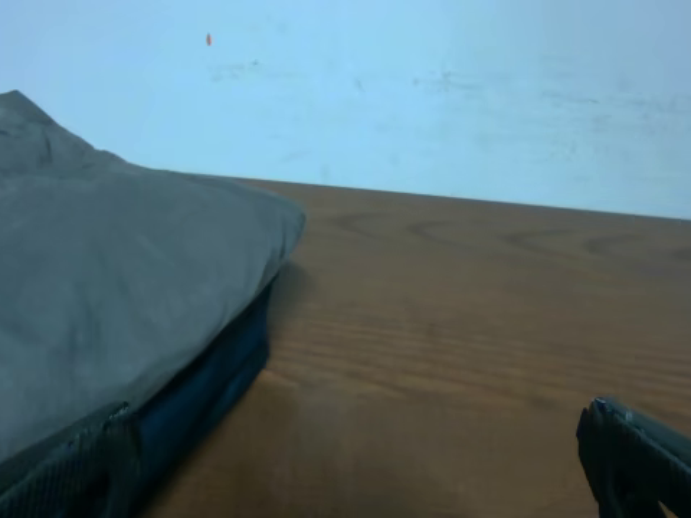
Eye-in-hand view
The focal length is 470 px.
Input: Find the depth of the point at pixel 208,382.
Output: approx. 24.6 centimetres
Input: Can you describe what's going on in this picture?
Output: A brown wood-grain surface stretches back to a pale, scuffed wall. On the left lies a soft grey fabric item with something dark blue beneath it. Dark ridged gripper fingers poke in at the lower corners.
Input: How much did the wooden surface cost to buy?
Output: The photo can't show what the wooden surface cost.
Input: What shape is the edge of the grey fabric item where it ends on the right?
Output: It ends in a soft, rounded corner.
